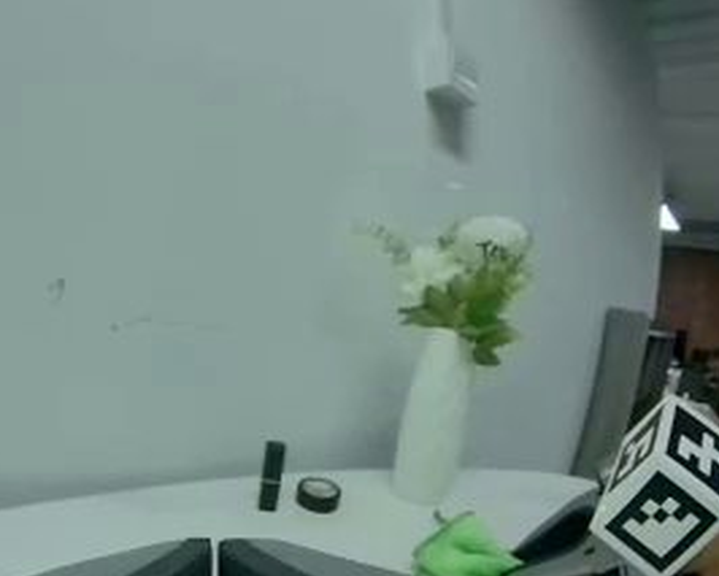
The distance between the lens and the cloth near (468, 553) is 33 cm.
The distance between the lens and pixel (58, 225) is 30 cm.
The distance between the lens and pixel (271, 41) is 45 cm.
